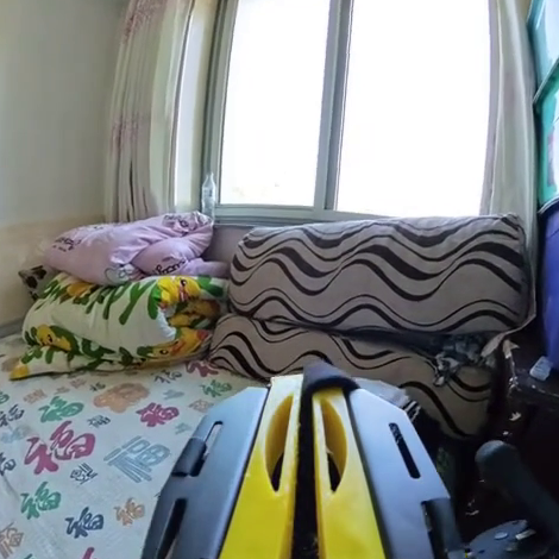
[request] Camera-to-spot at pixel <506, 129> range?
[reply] 1.01 m
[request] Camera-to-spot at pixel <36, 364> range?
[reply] 1.39 m
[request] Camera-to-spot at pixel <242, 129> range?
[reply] 2.19 m
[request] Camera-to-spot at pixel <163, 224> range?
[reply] 1.76 m
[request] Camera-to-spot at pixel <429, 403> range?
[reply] 1.01 m
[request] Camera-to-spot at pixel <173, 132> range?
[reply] 2.10 m
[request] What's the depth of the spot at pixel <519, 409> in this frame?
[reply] 0.58 m
